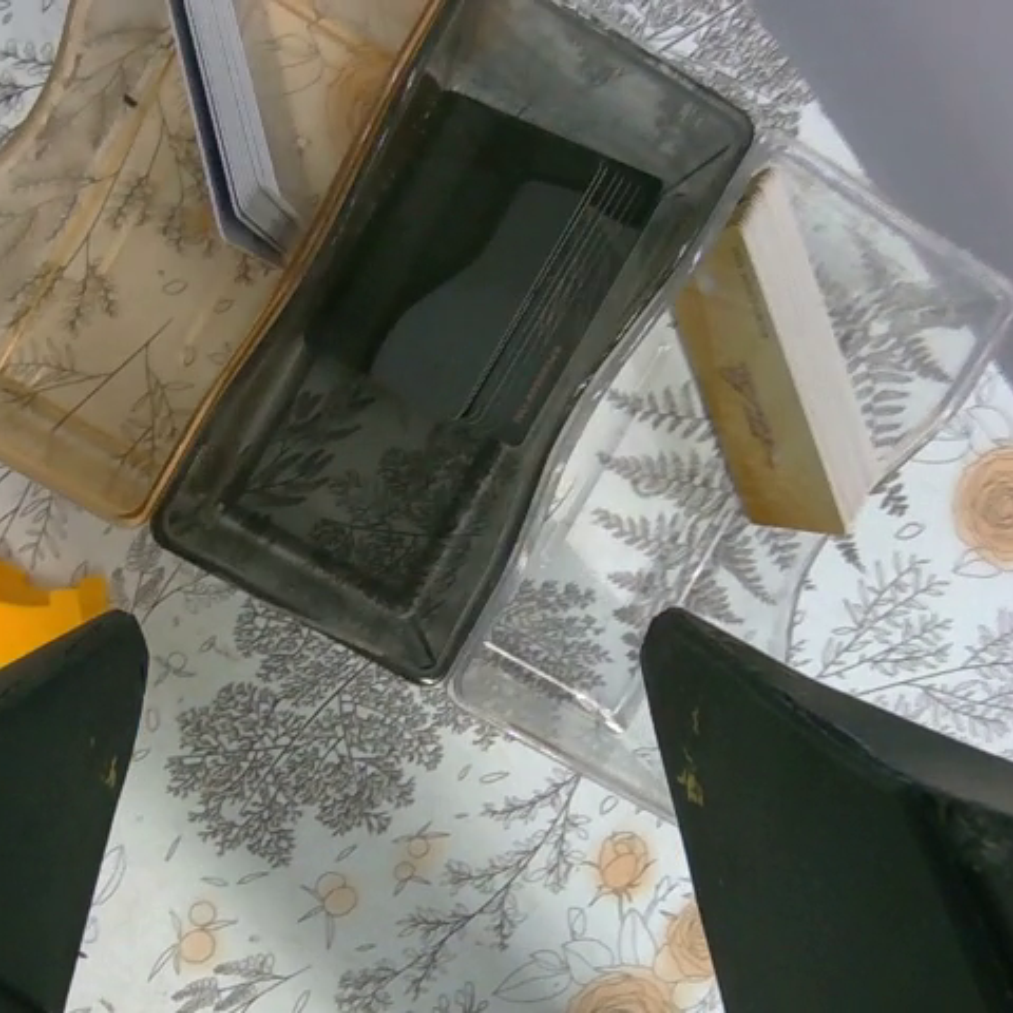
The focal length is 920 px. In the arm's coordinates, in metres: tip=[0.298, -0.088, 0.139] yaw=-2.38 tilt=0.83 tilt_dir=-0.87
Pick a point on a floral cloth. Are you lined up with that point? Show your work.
Floral cloth: pixel (410, 870)
Where the gripper would land if it went straight down: (368, 556)
Gap right in the image ~ 0.013 m
Gap up in the image ~ -0.101 m
Image right, in the arm's axes = (cos(yaw), sin(yaw)) = (cos(-2.38), sin(-2.38)) = (-0.724, -0.690)
Image up, in the arm's axes = (-sin(yaw), cos(yaw)) = (0.690, -0.724)
Move = gap right * image right + gap up * image up = 0.013 * (-0.724, -0.690) + (-0.101) * (0.690, -0.724) = (-0.079, 0.064) m
Target = tip + move = (0.298, -0.088) + (-0.079, 0.064) = (0.219, -0.024) m
Distance to move = sqrt((-0.079)**2 + 0.064**2) = 0.102 m
Lined up (within 0.02 m)? 0.102 >= 0.02, so no
